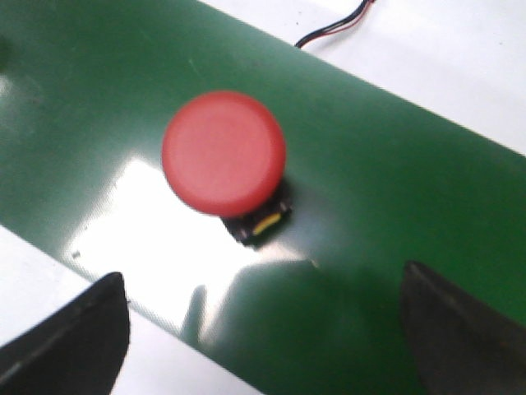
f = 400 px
i wonder if the cap is wider than 89 millimeters
Reply YES or NO.
NO
I want to know how far the cap is from the camera. (in millimetres) Use a full sentence.
The camera is separated from the cap by 116 millimeters.
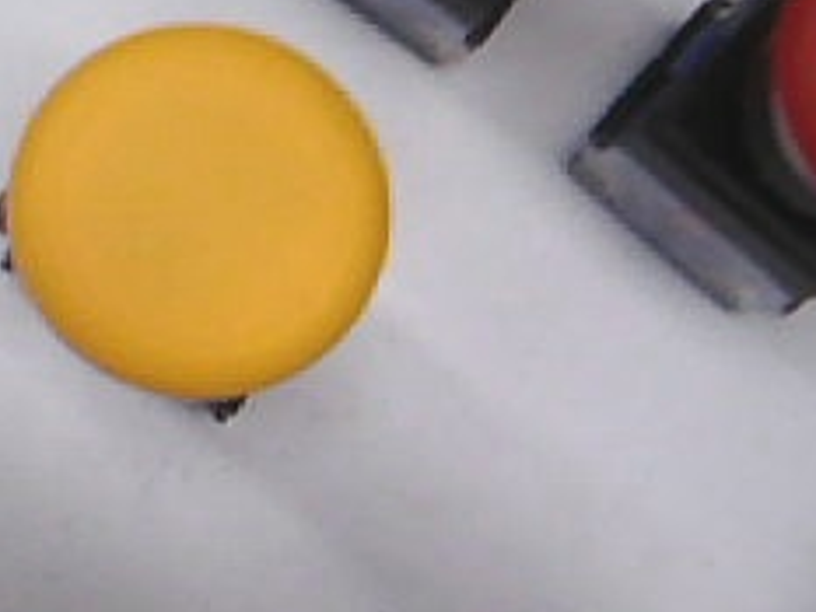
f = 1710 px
i wonder if the yellow button is wider than 20 millimeters
Reply YES or NO.
YES
I want to know how far the yellow button is from the camera. (in millimetres) Use a full sentence.
The camera is separated from the yellow button by 173 millimeters.
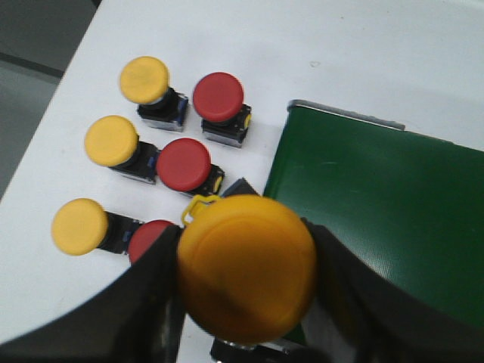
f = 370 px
I want to know how far the yellow button is from the camera. (in millimetres) Use a full sentence.
The camera is separated from the yellow button by 100 millimeters.
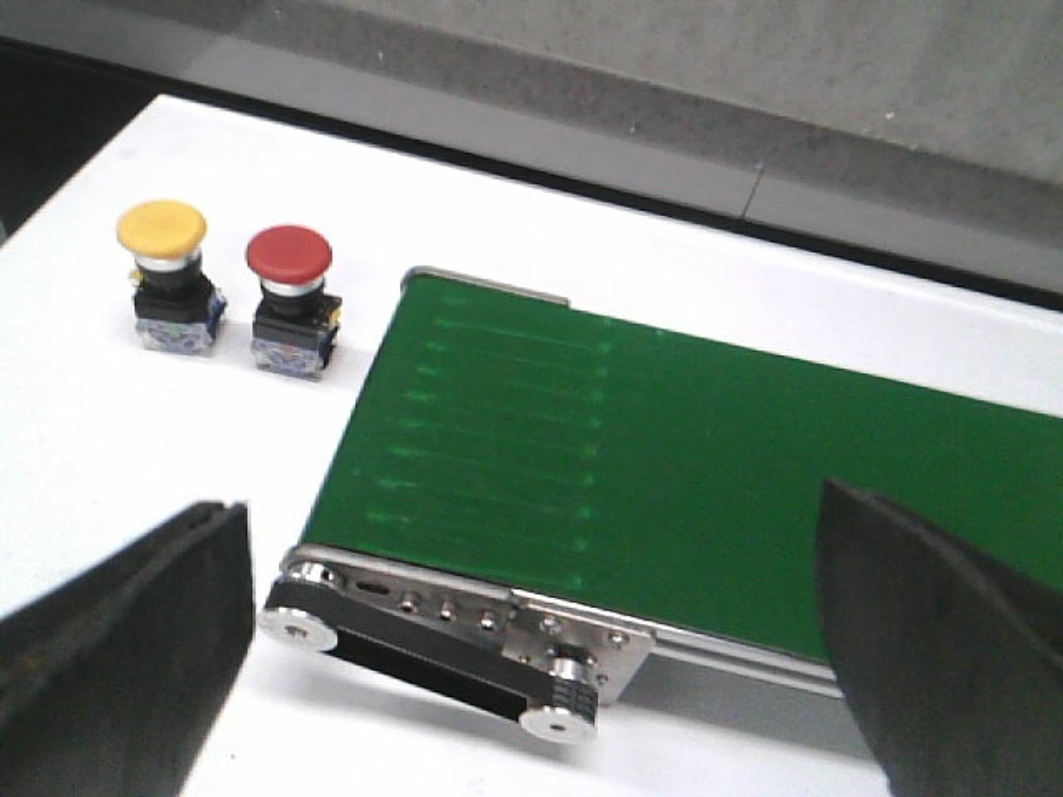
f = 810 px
I want to know how far the green conveyor belt is from the camera. (in millimetres) Use a full sentence.
The camera is separated from the green conveyor belt by 338 millimeters.
